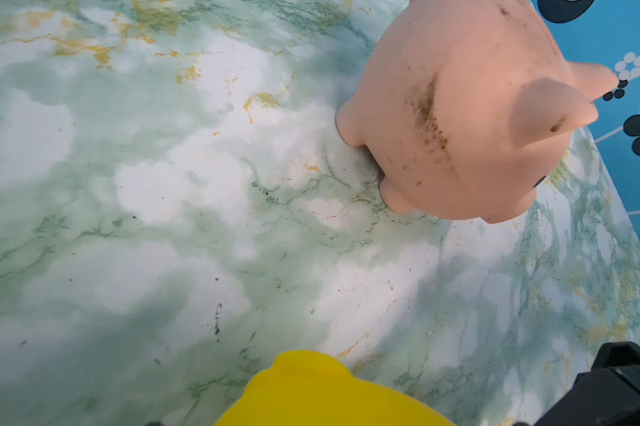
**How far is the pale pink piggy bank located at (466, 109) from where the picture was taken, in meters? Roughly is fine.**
0.15

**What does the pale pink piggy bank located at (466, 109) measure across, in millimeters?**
100

